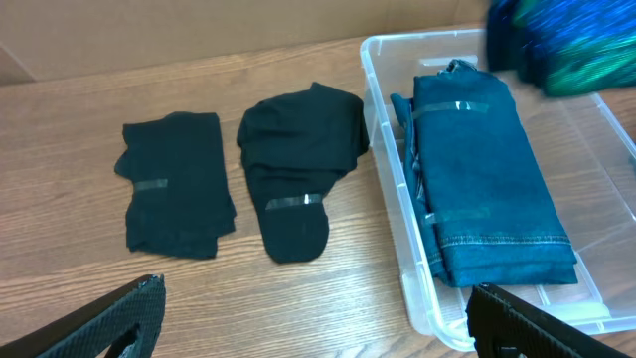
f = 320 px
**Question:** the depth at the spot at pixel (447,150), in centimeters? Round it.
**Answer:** About 41 cm.

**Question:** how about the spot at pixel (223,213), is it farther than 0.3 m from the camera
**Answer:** Yes.

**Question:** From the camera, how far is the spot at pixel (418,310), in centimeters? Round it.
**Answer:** About 37 cm.

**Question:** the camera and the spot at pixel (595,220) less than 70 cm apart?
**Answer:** Yes.

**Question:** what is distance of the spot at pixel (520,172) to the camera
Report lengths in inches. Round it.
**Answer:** About 16 in.

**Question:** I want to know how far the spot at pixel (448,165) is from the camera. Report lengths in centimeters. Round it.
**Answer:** About 41 cm.

